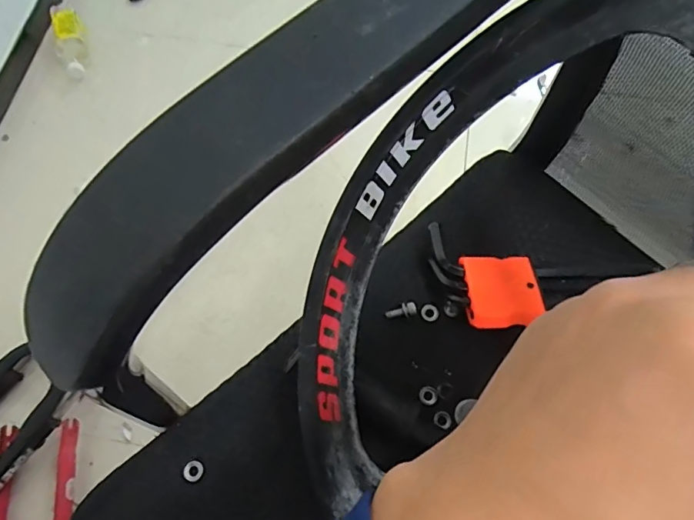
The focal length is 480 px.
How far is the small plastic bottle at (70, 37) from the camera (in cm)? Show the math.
Edge pixels: (60, 4), (78, 78)
Physical span ≈ 16.4 cm
Apparent span = sqrt((78 - 60)^2 + (78 - 4)^2) = 76 px
Distance from the camera = focal length * physical span / apparent span = 480 * 16.4 / 76 = 103.6 cm
